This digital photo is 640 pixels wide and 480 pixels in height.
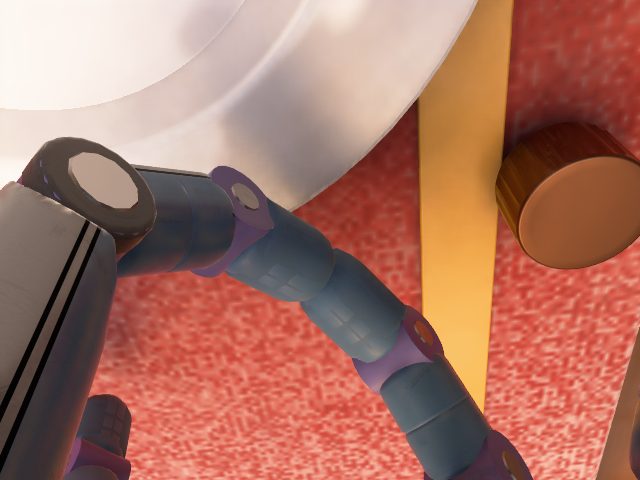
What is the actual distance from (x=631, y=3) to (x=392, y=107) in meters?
0.077

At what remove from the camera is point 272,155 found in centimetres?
16.4

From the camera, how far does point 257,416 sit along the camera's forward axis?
0.863 ft

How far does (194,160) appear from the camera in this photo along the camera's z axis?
0.540 feet

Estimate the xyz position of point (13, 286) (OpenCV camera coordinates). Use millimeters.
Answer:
(-38, 6, 69)

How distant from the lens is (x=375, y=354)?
0.153m

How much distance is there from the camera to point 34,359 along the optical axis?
0.064 m

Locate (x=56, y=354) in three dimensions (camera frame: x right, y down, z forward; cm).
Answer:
(-3.2, 1.4, 6.7)

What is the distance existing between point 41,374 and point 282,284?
8.0cm

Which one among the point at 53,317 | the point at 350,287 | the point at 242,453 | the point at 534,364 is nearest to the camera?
the point at 53,317

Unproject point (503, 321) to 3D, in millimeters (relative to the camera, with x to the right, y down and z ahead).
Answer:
(77, 34, 232)

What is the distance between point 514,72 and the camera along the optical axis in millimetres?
171

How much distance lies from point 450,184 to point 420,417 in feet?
0.264

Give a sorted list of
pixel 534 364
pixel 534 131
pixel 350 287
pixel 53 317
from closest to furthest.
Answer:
1. pixel 53 317
2. pixel 350 287
3. pixel 534 131
4. pixel 534 364

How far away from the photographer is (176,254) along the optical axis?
11.0 cm

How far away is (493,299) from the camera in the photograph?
225 mm

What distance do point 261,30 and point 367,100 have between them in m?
0.034

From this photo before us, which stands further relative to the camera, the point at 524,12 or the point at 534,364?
the point at 534,364

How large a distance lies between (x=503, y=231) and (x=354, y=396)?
10.5 centimetres

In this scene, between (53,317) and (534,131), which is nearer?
(53,317)

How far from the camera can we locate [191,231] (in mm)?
111

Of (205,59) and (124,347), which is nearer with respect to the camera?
(205,59)

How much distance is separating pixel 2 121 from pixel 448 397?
0.150 m
